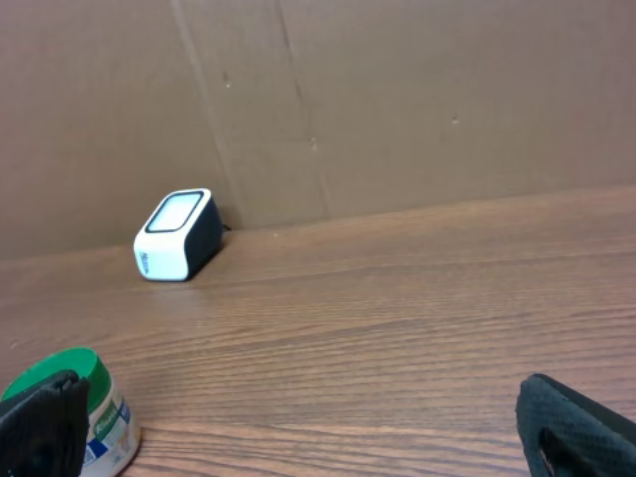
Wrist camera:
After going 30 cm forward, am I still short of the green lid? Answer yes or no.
no
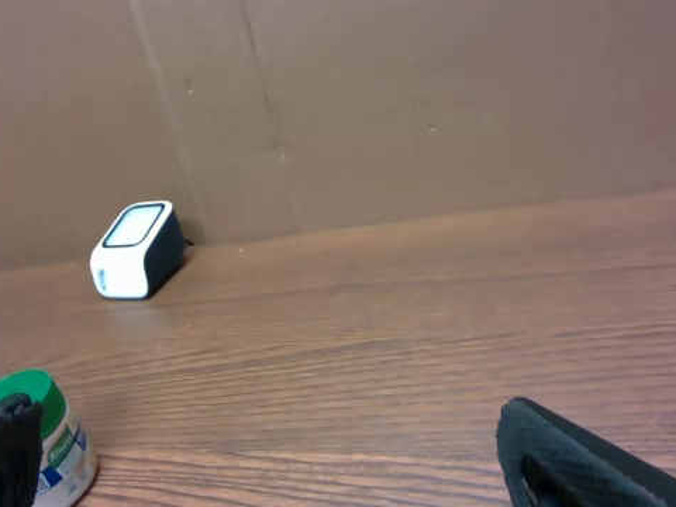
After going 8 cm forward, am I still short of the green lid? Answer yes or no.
yes
